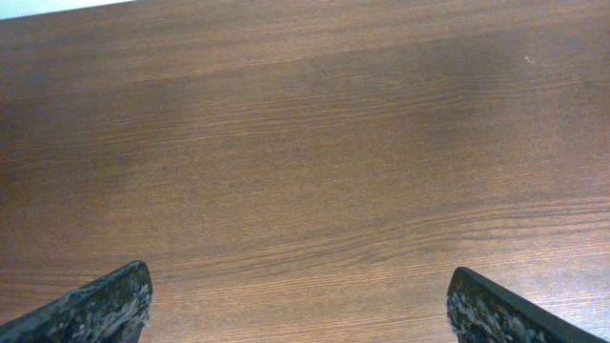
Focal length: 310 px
Q: In terms of distance from the camera, by what margin does the spot at pixel [57, 96] exceed the spot at pixel [291, 279], in centimetres?
A: about 8.9 cm
Q: The spot at pixel [420, 31] or the spot at pixel [124, 256]: which one is nearer the camera?
A: the spot at pixel [124, 256]
Q: What depth would a depth sensor at the camera report for the spot at pixel [52, 97], in centimetres?
A: about 43.3 cm
Q: Camera-to-spot at pixel [304, 87] range, in centimetres?
A: about 41.3 cm
